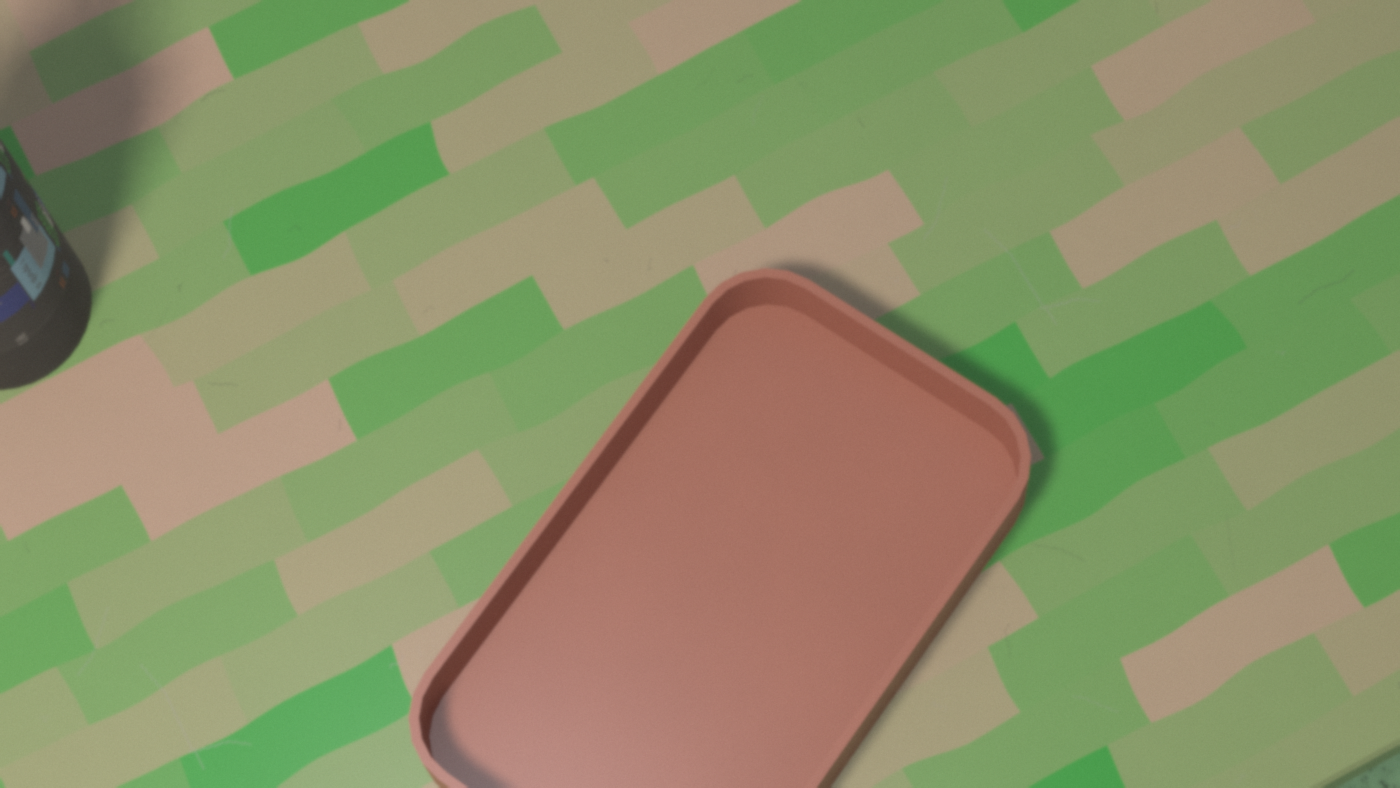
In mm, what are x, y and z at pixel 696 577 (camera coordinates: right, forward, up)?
(-1, 1234, -76)

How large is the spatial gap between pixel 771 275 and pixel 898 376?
0.229 ft

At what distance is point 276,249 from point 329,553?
141mm

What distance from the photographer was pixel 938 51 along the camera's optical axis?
4.304ft

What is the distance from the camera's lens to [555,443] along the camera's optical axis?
1260 millimetres

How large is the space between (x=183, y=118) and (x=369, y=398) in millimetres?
159

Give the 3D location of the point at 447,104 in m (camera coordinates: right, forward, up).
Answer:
(-0.111, 1.316, 0.127)

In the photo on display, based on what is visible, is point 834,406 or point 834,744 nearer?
point 834,744

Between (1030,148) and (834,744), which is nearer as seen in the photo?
(834,744)

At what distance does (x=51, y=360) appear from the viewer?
1.27 metres

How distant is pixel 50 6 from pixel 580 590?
36.8 centimetres

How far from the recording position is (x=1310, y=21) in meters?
1.31

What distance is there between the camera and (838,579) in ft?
4.04

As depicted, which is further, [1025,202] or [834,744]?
[1025,202]

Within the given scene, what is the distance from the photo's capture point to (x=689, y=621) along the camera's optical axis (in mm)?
1228

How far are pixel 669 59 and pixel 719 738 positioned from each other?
30.7 cm

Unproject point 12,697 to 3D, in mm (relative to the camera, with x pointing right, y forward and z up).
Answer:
(-284, 1235, -125)

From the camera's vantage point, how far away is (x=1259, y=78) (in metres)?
1.30

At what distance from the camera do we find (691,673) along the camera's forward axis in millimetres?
1220

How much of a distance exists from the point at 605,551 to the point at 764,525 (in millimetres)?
67

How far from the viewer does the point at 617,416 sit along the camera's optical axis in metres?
1.23
